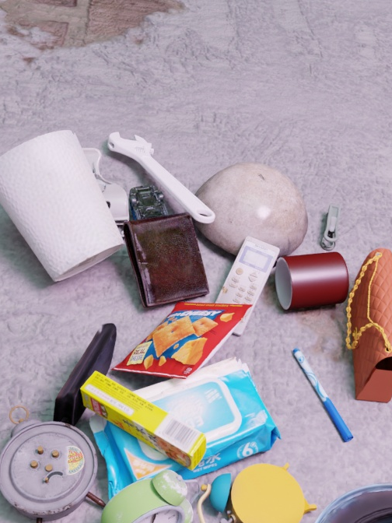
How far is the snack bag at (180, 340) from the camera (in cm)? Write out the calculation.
Edge pixels: (112, 369), (250, 305)
True span across the line of sight ≈ 18.9 cm
Apparent span = √((250 − 112)² + (369 − 305)²) = 152 px
Focal length ≈ 710 px
Distance from the camera = focal length × true span ÷ apparent span = 710 × 18.9 ÷ 152 = 88.3 cm
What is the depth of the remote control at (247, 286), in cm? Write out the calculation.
Edge pixels: (274, 245), (233, 334)
True span across the line of sight ≈ 13.3 cm
Apparent span = √((274 − 233)² + (334 − 245)²) = 98 px
Distance from the camera = focal length × true span ÷ apparent span = 710 × 13.3 ÷ 98 = 96.4 cm
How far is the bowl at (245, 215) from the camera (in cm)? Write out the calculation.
Edge pixels: (197, 225), (307, 225)
True span across the line of sight ≈ 16.4 cm
Apparent span = 307 − 197 = 110 px
Distance from the camera = focal length × true span ÷ apparent span = 710 × 16.4 ÷ 110 = 105.9 cm
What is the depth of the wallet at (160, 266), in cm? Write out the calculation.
Edge pixels: (153, 217), (174, 303)
True span across the line of sight ≈ 12.0 cm
Apparent span = √((174 − 153)² + (303 − 217)²) = 89 px
Distance from the camera = focal length × true span ÷ apparent span = 710 × 12.0 ÷ 89 = 95.7 cm
